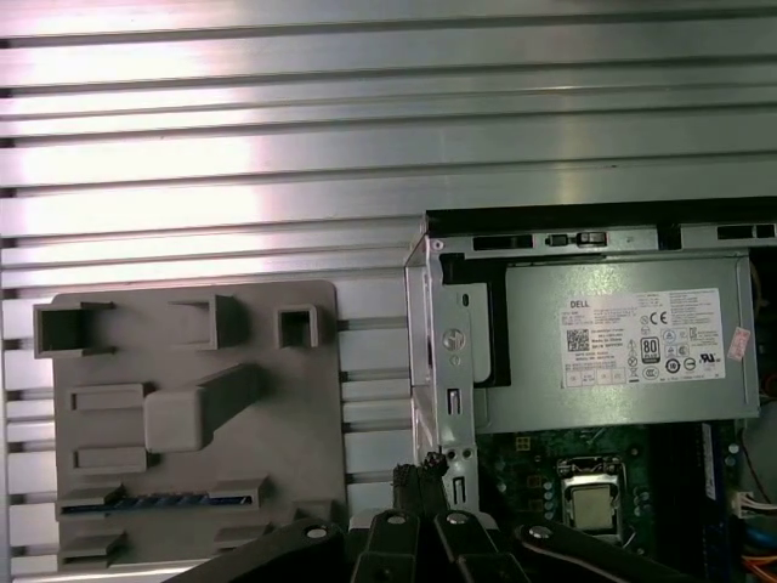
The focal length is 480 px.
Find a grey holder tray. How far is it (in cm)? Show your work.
Position in the image: (311, 412)
Endpoints: (55, 432), (341, 411)
Span in the image = √((341 - 55)² + (432 - 411)²) = 287 px
Actual span ≈ 21.9 cm
Depth = focal length × actual span / span in the image = 480 × 21.9 / 287 = 36.6 cm
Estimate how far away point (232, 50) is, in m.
0.383
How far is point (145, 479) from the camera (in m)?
0.363
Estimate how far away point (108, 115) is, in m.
0.380
